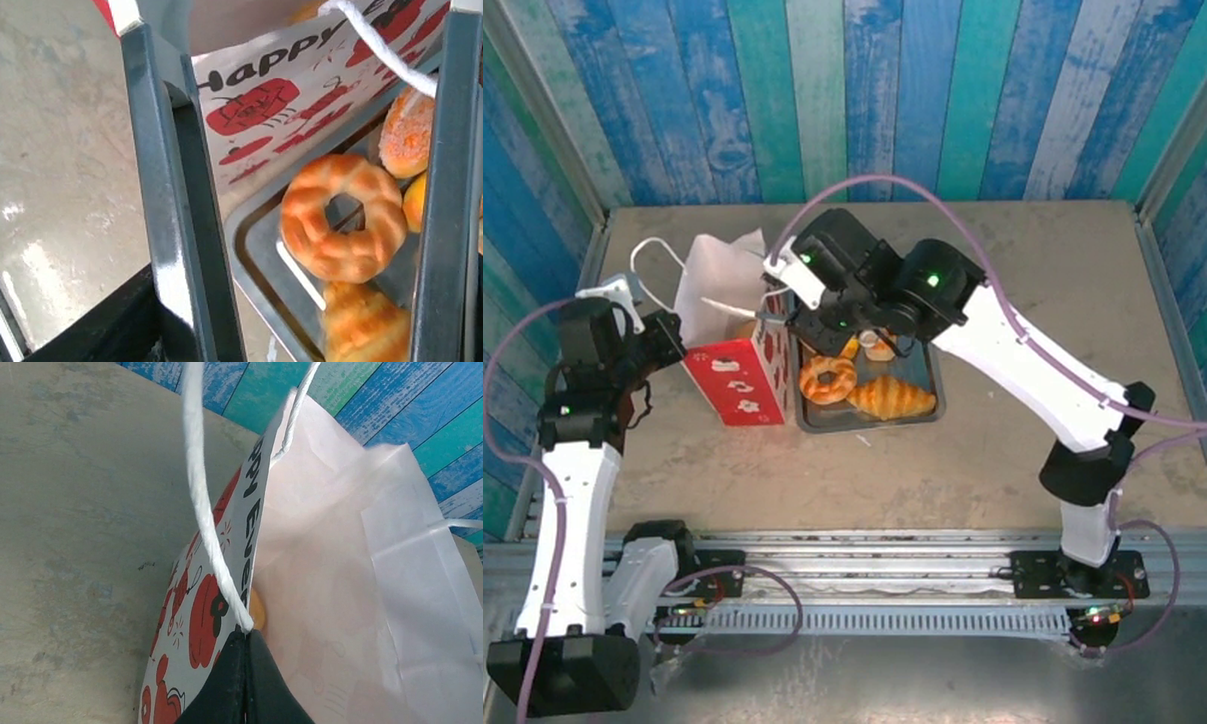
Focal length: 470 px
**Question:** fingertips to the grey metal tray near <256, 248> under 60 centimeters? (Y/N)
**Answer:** Y

